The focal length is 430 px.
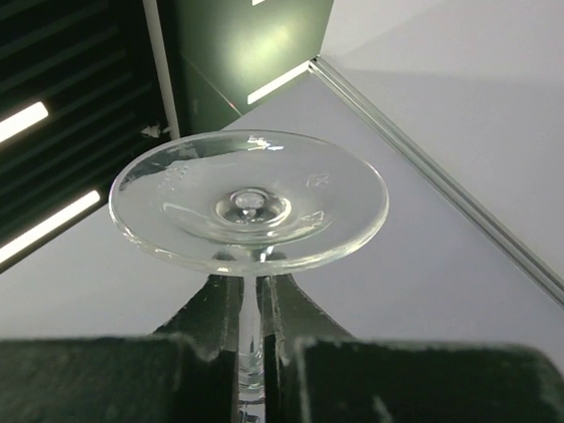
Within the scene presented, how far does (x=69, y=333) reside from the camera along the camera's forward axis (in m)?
0.748

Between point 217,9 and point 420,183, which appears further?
point 217,9

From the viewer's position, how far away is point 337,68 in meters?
1.014

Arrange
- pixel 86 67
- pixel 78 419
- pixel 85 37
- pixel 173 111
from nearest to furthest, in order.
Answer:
pixel 78 419, pixel 85 37, pixel 86 67, pixel 173 111

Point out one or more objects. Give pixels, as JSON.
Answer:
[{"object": "stem", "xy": [249, 318]}]

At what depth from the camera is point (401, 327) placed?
2.719ft

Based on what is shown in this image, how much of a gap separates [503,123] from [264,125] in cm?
47.2

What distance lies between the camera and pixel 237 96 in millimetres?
2018

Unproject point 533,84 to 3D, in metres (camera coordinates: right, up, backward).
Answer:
(0.391, 0.198, -0.692)

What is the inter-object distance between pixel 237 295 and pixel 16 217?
266.3cm

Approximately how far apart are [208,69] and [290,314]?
2047 mm

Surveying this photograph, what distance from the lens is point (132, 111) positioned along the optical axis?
7.763 feet

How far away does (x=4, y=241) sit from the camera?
2388mm

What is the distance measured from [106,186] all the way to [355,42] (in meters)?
2.188

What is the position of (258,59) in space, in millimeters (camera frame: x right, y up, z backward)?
(-102, 652, -1851)

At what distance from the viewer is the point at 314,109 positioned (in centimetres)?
100.3

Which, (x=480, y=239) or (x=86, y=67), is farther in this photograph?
(x=86, y=67)

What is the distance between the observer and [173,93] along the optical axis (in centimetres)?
223.2
